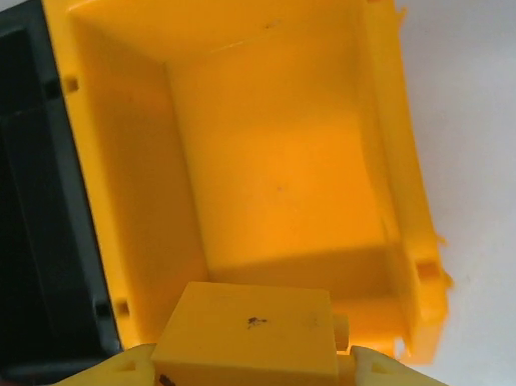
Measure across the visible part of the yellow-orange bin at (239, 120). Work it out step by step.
Actual span: about 12.1 cm
Opposite edges: (84, 176), (421, 176)
Span in the image = 421 - 84 = 337 px
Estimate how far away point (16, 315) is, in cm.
24.0
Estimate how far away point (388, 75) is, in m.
0.122
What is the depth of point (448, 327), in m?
0.200
